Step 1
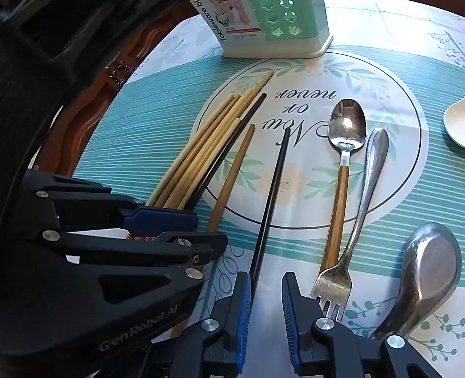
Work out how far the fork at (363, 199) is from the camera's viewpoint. Close to 12.3 centimetres.
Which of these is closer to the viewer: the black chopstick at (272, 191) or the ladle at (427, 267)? The nearer one is the ladle.
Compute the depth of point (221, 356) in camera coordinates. It's about 6.0 centimetres away.
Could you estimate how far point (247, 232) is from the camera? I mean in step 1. Around 14.6 centimetres.
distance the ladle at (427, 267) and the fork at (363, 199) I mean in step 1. approx 5.8 centimetres
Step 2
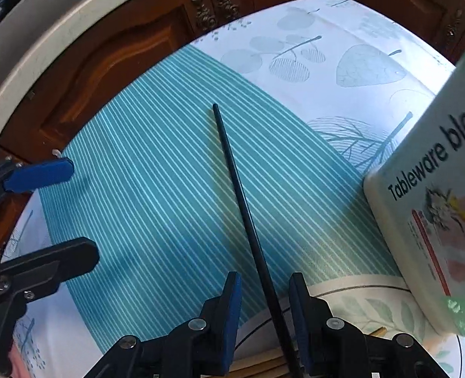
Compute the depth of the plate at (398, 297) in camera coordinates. About 9.8 centimetres from the camera.
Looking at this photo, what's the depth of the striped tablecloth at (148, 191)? Maybe 15.5 centimetres.
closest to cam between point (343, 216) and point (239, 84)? Going with point (343, 216).
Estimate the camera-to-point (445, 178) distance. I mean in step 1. About 10.5 centimetres.
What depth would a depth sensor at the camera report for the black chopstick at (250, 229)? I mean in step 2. It's 13.0 centimetres away.
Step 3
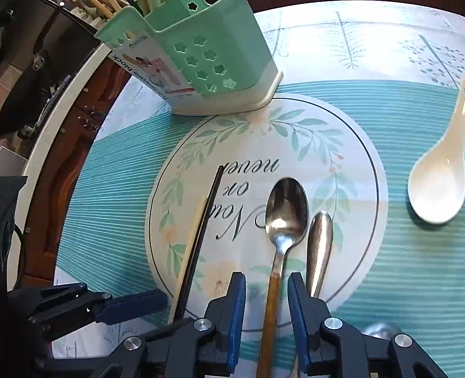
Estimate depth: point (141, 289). Depth: 18.0 centimetres.
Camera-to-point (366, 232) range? Looks like 11.7 centimetres.
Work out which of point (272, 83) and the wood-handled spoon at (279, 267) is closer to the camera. The wood-handled spoon at (279, 267) sits closer.
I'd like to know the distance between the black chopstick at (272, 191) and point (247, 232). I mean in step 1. My estimate is 3.1 centimetres.
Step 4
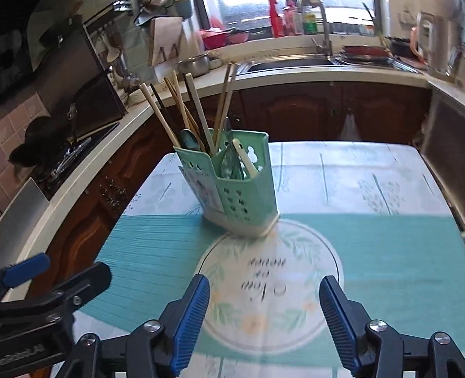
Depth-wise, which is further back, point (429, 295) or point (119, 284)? The farther one is point (119, 284).
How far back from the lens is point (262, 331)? Somewhere near 20.8 centimetres.
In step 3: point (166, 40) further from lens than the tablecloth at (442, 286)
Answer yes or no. Yes.
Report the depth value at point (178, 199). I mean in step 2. Roughly 14.8 centimetres from the viewpoint.
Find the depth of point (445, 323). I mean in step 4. About 13.7 centimetres from the camera.
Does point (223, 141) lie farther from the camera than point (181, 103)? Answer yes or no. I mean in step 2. No.
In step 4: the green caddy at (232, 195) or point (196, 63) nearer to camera Should be the green caddy at (232, 195).
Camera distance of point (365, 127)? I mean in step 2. Its depth is about 14.0 centimetres.
